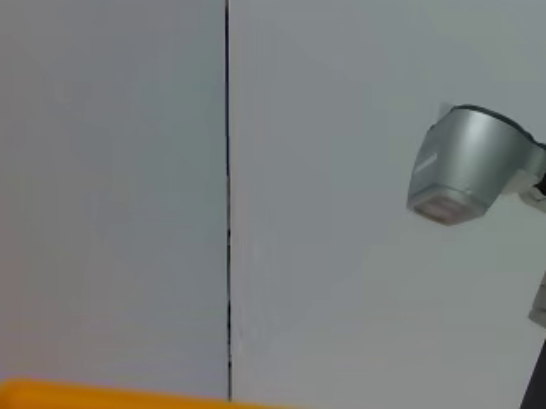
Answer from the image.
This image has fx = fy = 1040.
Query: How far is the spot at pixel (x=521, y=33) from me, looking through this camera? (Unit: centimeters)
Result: 78.7 centimetres
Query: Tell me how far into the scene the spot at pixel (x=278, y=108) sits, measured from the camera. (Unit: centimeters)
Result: 86.5 centimetres
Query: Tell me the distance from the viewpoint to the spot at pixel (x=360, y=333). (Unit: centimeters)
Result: 85.8 centimetres
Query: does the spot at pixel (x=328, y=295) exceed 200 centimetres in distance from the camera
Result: no
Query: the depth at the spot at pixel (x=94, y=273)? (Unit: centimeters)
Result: 71.5 centimetres
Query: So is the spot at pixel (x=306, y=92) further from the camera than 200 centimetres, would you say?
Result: no
